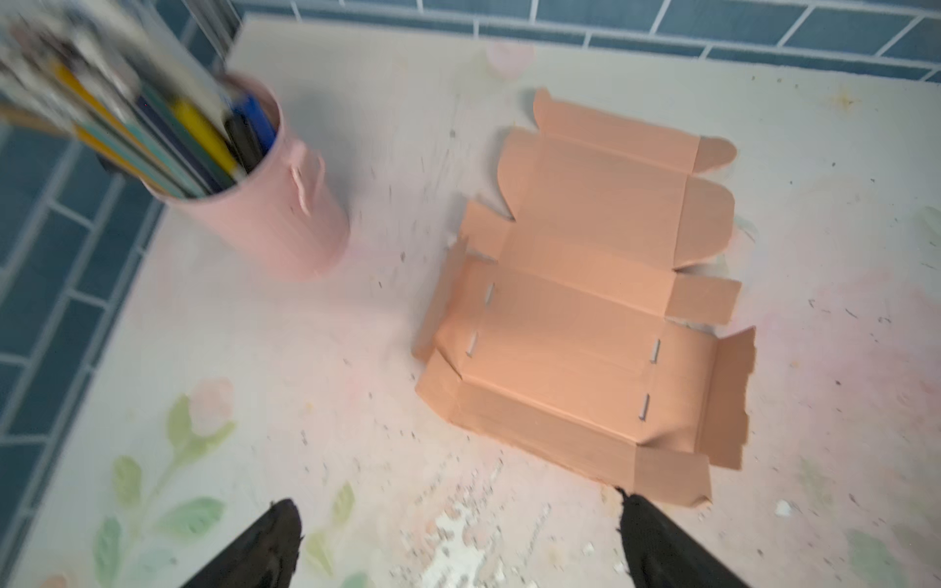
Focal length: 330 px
If the box seen at column 573, row 366 were picked up and set down at the pink pen bucket seen at column 279, row 217, which way would it have moved across the image: left or right?

Left.

For reaching the box seen at column 573, row 366, does the pink pen bucket seen at column 279, row 217 go up or down in the picture?

Down.

Hey, if I nudge the gripper 7cm forward, are the fingertips going to end up short of the box seen at column 573, row 366?

Yes.

